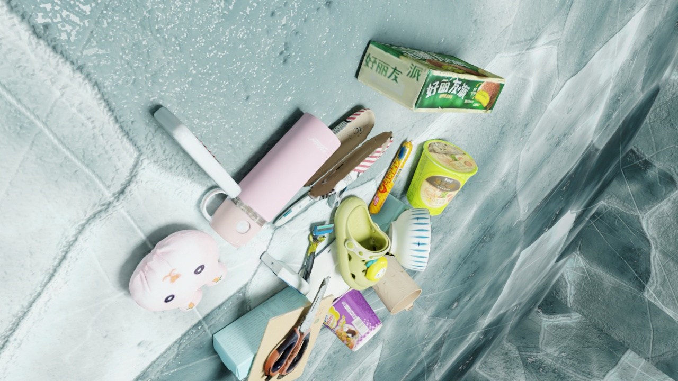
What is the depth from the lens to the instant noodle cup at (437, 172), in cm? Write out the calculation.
Edges: (458, 147), (430, 214)
Actual span across the view ≈ 14.4 cm
Span in the image = √((458 − 430)² + (214 − 147)²) = 73 px
Focal length ≈ 490 px
Depth = focal length × actual span / span in the image = 490 × 14.4 / 73 = 96.7 cm
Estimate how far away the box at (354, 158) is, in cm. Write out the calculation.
Edges: (374, 115), (309, 195)
Actual span across the view ≈ 15.3 cm
Span in the image = √((374 − 309)² + (195 − 115)²) = 103 px
Depth = focal length × actual span / span in the image = 490 × 15.3 / 103 = 72.8 cm
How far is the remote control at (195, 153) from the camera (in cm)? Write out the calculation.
Edges: (157, 109), (238, 194)
Actual span across the view ≈ 13.3 cm
Span in the image = √((238 − 157)² + (194 − 109)²) = 117 px
Depth = focal length × actual span / span in the image = 490 × 13.3 / 117 = 55.7 cm
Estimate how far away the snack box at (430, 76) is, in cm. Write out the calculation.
Edges: (358, 69), (499, 95)
Actual span across the view ≈ 21.9 cm
Span in the image = √((499 − 358)² + (95 − 69)²) = 143 px
Depth = focal length × actual span / span in the image = 490 × 21.9 / 143 = 75.0 cm
